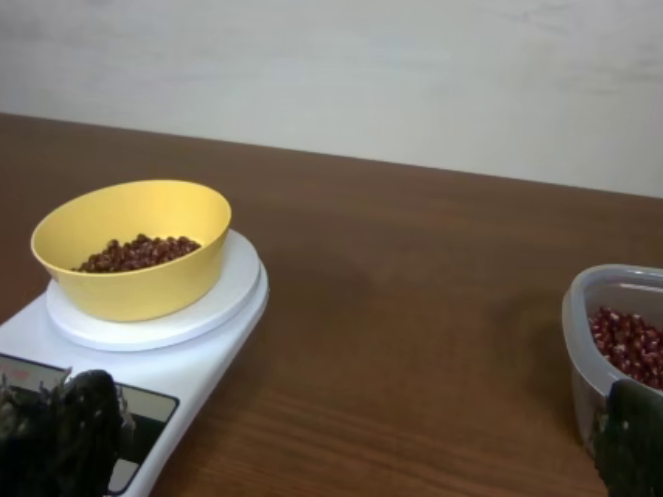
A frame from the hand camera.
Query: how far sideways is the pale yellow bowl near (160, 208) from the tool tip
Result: 15.6 centimeters to the left
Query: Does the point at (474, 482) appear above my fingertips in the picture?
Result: No
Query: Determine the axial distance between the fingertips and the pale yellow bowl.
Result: Roughly 27.3 centimeters
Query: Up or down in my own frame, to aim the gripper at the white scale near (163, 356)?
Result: Down
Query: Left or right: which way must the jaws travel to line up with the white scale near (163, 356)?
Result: Left
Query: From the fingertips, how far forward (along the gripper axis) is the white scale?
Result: Roughly 17.0 centimeters
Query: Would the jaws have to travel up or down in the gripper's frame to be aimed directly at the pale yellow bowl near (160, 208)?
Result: Down
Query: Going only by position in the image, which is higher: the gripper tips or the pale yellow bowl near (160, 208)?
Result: The pale yellow bowl near (160, 208)
